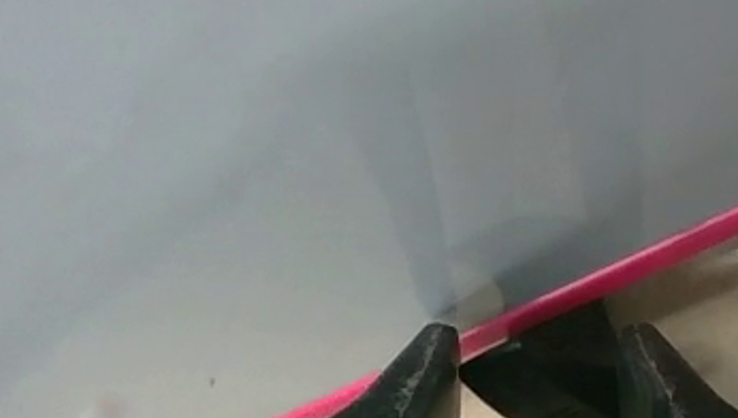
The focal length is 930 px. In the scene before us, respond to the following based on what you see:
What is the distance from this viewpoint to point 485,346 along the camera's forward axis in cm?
15.9

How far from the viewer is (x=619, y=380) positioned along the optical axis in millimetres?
148

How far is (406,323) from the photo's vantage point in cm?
18.2

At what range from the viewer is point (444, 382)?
0.134 m

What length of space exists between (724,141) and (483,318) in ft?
0.177

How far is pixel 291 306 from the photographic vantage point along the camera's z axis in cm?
19.6

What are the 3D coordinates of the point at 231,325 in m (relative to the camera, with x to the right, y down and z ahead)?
(-0.028, 0.025, 0.206)

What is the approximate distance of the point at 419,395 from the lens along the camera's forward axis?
0.117m

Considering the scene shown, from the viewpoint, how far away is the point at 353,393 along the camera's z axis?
0.196 meters

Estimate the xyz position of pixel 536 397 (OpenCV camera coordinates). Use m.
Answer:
(0.028, 0.031, 0.149)

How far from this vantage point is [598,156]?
0.493 ft

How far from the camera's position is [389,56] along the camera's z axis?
0.161m

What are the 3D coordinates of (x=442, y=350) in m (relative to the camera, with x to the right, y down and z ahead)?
(0.012, 0.022, 0.143)
